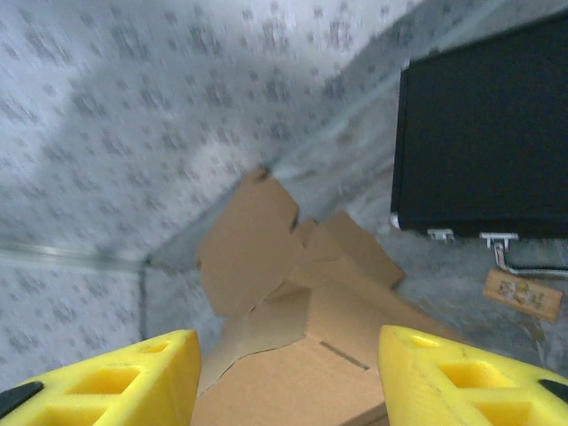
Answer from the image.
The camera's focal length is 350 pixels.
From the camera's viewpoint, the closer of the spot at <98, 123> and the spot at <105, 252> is the spot at <98, 123>.
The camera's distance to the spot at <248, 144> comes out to 594mm.
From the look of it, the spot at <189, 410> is 86mm from the camera.
